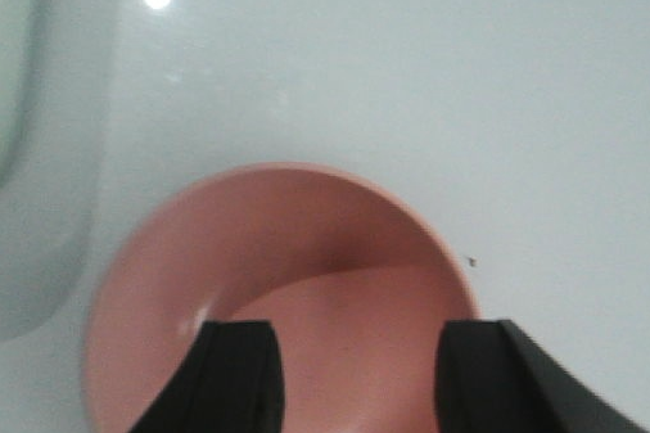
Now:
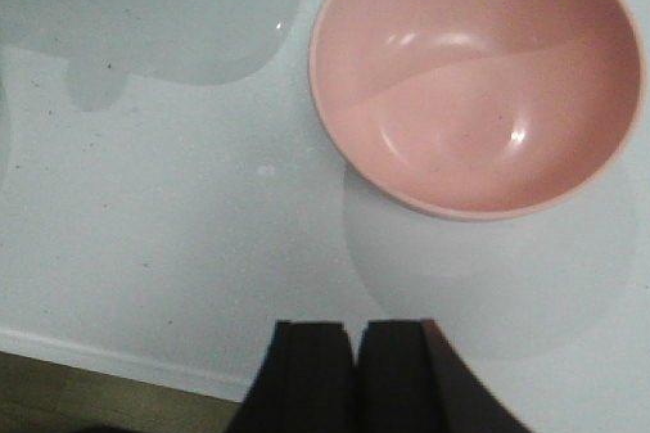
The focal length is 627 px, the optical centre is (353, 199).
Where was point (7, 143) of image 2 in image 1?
out of view
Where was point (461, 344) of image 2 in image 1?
out of view
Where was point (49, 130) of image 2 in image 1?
out of view
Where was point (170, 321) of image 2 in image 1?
out of view
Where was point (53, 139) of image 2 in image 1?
out of view
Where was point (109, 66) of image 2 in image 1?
out of view
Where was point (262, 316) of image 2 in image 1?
out of view
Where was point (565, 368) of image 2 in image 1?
out of view
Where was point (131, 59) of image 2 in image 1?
out of view
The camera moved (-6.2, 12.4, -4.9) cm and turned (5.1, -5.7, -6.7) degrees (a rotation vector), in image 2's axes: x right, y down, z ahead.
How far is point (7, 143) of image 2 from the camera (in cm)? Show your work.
Same point in image 1: out of view, so can't triangulate
Estimated depth: about 30.9 cm
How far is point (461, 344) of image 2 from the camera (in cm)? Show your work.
Same point in image 1: out of view, so can't triangulate
Estimated depth: about 27.4 cm
